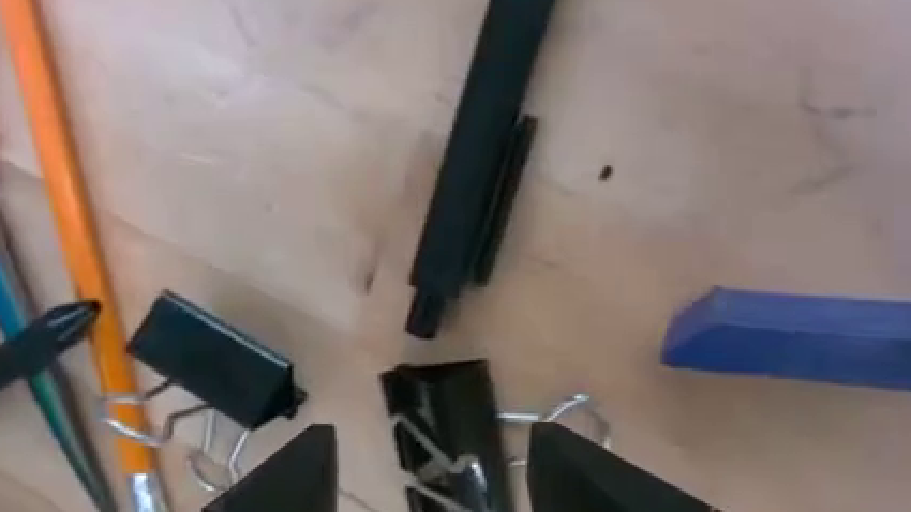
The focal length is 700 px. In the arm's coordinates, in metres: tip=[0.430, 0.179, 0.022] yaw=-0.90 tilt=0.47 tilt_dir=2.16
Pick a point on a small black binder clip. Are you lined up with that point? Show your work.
Small black binder clip: at (444, 453)
Going straight down, the gripper lands at: (487, 420)
Error right in the image ≈ -0.006 m
Error up in the image ≈ -0.006 m
Image right, in the arm's axes = (cos(yaw), sin(yaw)) = (cos(-0.90), sin(-0.90)) = (0.622, -0.783)
Image up, in the arm's axes = (-sin(yaw), cos(yaw)) = (0.783, 0.622)
Move = error right × image right + error up × image up = -0.006 × (0.622, -0.783) + (-0.006) × (0.783, 0.622) = (-0.008, 0.001) m
Target = tip + move = (0.430, 0.179) + (-0.008, 0.001) = (0.422, 0.180) m
Distance to move = √((-0.008)² + 0.001²) = 0.008 m
Lined up (within 0.02 m)? 0.008 < 0.02, so yes
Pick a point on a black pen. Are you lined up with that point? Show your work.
Black pen: at (481, 133)
Going straight down, the gripper lands at: (487, 420)
Error right in the image ≈ -0.005 m
Error up in the image ≈ 0.049 m
Image right, in the arm's axes = (cos(yaw), sin(yaw)) = (cos(-0.90), sin(-0.90)) = (0.622, -0.783)
Image up, in the arm's axes = (-sin(yaw), cos(yaw)) = (0.783, 0.622)
Move = error right × image right + error up × image up = -0.005 × (0.622, -0.783) + 0.049 × (0.783, 0.622) = (0.035, 0.034) m
Target = tip + move = (0.430, 0.179) + (0.035, 0.034) = (0.465, 0.213) m
Distance to move = √(0.035² + 0.034²) = 0.049 m
Lined up (within 0.02 m)? 0.049 ≥ 0.02, so no
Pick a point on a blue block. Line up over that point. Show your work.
Blue block: at (869, 345)
Going straight down, the gripper lands at: (487, 420)
Error right in the image ≈ 0.052 m
Error up in the image ≈ 0.024 m
Image right, in the arm's axes = (cos(yaw), sin(yaw)) = (cos(-0.90), sin(-0.90)) = (0.622, -0.783)
Image up, in the arm's axes = (-sin(yaw), cos(yaw)) = (0.783, 0.622)
Move = error right × image right + error up × image up = 0.052 × (0.622, -0.783) + 0.024 × (0.783, 0.622) = (0.051, -0.026) m
Target = tip + move = (0.430, 0.179) + (0.051, -0.026) = (0.481, 0.153) m
Distance to move = √(0.051² + (-0.026)²) = 0.057 m
Lined up to begin with (within 0.02 m)? 0.057 ≥ 0.02, so no
